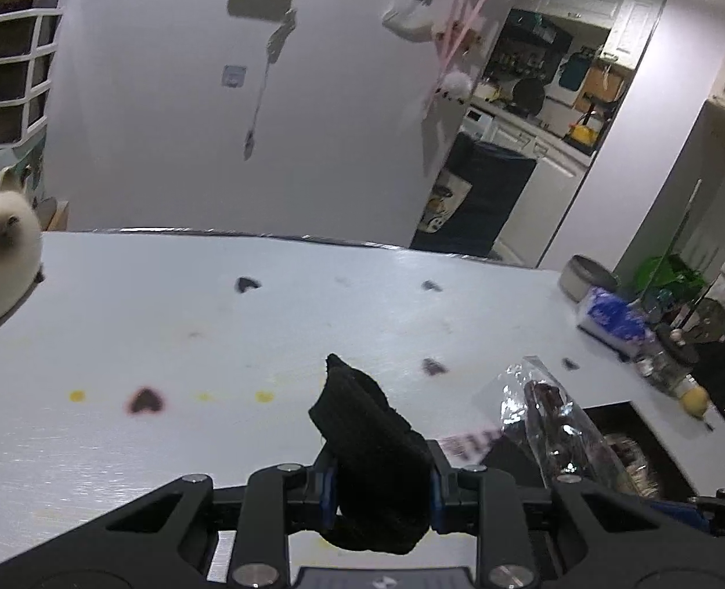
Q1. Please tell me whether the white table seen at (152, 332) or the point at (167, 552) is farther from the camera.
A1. That would be the white table seen at (152, 332).

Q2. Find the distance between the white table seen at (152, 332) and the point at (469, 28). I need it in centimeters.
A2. Approximately 110.2 centimeters.

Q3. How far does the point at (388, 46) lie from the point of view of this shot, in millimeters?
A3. About 1003 millimeters.

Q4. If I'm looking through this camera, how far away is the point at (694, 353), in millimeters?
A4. Estimated at 561 millimeters.

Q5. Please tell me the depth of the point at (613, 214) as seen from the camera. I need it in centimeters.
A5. Depth: 178.3 centimeters.

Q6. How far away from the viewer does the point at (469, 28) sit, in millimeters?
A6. Estimated at 1000 millimeters.

